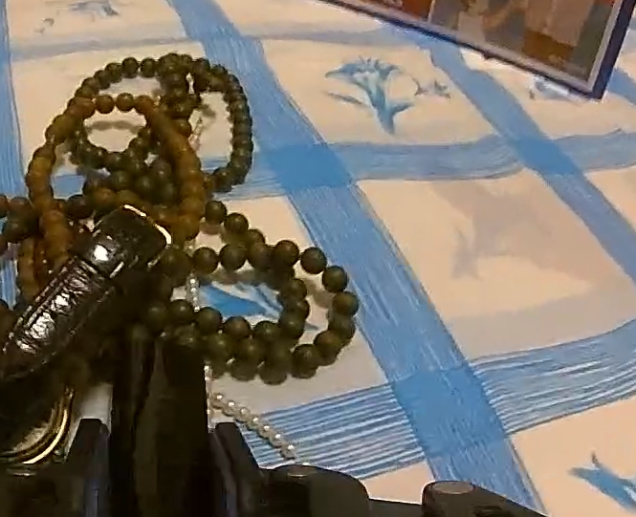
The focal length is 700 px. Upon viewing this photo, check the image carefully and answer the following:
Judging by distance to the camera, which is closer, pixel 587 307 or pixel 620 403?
pixel 620 403

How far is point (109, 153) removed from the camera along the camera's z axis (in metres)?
0.236

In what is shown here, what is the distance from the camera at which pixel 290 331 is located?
0.196 metres

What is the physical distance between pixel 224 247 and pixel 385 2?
23.4 centimetres

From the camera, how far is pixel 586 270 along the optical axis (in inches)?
9.77

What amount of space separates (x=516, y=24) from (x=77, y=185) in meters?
0.252

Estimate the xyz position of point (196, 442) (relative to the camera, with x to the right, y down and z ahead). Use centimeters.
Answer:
(-2.0, 3.2, 12.0)

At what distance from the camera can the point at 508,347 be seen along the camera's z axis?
0.212m

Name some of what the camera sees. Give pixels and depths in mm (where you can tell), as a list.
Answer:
- table (591, 277): 247 mm
- black watch strap (161, 468)
- beads (142, 182): 223 mm

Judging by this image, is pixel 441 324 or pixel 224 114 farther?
pixel 224 114

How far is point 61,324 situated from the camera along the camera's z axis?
5.90 inches

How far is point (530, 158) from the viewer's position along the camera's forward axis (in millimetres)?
300

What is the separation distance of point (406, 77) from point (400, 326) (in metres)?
0.160

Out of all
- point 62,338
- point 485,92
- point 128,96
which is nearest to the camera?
point 62,338

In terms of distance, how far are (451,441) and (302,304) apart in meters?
0.057

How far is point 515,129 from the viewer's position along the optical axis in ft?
1.039

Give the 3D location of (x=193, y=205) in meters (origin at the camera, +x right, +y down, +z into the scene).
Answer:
(-0.037, -0.016, 0.213)

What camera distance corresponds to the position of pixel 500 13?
363mm
